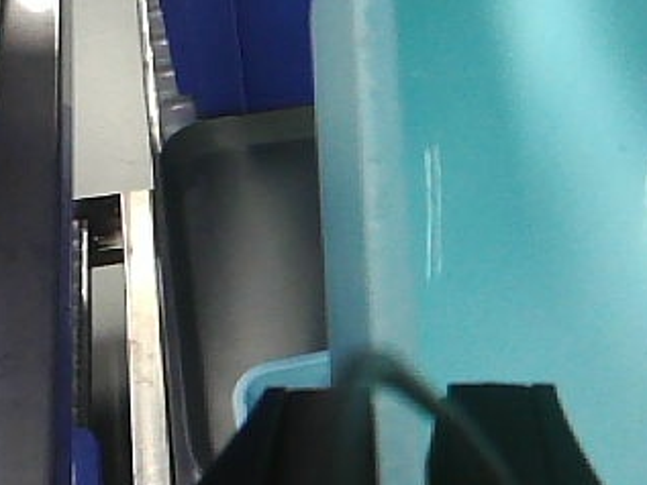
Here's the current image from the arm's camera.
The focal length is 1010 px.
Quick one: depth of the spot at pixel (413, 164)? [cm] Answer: about 24.6 cm
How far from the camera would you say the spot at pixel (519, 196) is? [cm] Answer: about 22.7 cm
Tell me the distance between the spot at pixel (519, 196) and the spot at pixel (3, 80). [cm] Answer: about 43.6 cm
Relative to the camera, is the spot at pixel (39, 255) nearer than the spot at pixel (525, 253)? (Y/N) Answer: N
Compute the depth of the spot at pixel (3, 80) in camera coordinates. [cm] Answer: about 58.9 cm
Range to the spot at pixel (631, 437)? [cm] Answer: about 21.4 cm
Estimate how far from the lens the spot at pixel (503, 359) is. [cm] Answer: about 21.8 cm
